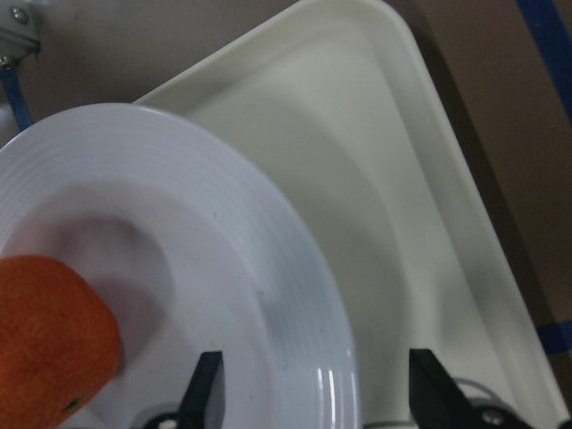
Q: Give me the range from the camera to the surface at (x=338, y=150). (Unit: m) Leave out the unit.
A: 0.181
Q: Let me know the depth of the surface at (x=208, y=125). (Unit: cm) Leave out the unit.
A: 20.3
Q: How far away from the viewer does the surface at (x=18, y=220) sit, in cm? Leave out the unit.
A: 21.0
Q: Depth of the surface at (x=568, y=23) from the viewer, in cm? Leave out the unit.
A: 15.1
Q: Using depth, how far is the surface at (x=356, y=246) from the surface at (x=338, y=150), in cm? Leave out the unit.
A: 3.9
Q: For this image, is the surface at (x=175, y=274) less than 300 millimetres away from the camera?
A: Yes.
